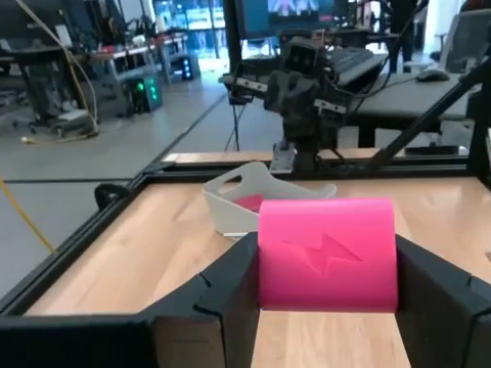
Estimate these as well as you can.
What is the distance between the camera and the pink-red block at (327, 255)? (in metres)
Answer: 0.090
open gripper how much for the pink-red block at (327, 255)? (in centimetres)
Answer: 3.7
